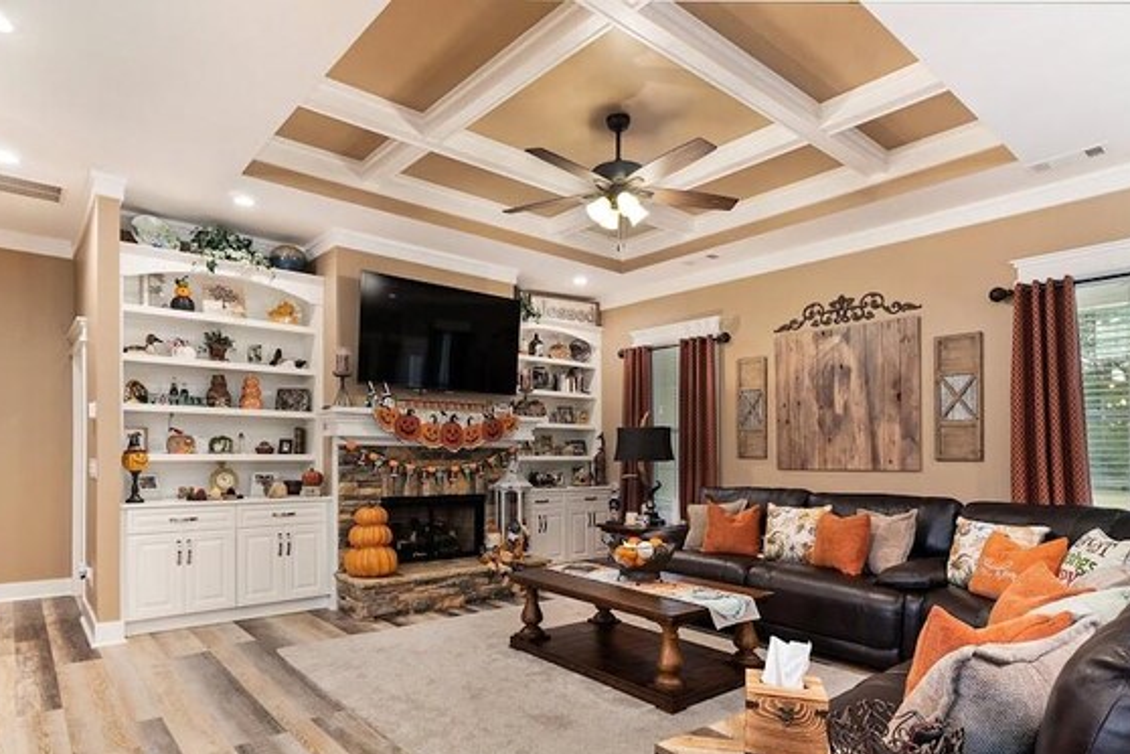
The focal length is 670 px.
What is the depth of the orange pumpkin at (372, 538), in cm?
537.5
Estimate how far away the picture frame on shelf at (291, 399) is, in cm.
570.7
